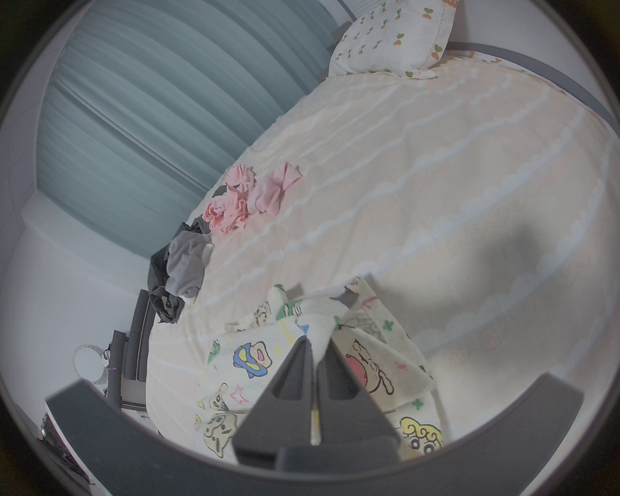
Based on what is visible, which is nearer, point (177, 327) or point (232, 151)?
point (177, 327)

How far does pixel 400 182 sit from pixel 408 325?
14.7 cm

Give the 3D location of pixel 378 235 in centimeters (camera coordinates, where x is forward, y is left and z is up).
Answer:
(15.8, -6.8, 1.3)

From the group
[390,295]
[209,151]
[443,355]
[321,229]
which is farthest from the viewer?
[209,151]

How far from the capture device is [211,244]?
468 mm

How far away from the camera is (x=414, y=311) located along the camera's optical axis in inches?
4.42

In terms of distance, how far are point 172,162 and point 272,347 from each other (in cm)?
171.8

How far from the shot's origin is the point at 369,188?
7.48 inches

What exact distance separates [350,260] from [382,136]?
0.206m

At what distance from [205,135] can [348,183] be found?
142.8 centimetres

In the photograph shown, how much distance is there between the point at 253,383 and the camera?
0.378 ft

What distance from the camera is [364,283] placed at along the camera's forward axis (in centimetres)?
14.1

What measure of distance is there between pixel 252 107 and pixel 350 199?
131.6 cm

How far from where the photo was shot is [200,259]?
1.417 ft

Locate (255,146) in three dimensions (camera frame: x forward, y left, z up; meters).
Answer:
(0.786, 0.292, 0.548)

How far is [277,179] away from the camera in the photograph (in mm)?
322

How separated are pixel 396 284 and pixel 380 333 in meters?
0.045

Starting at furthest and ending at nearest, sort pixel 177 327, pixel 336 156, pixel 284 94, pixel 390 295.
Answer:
pixel 284 94, pixel 177 327, pixel 336 156, pixel 390 295

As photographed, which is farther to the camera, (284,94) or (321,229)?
(284,94)

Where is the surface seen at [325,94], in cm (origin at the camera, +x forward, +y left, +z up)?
(49.9, -6.0, 58.9)

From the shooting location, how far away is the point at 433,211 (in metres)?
0.132

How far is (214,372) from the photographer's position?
0.492ft

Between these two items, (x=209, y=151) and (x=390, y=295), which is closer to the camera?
(x=390, y=295)
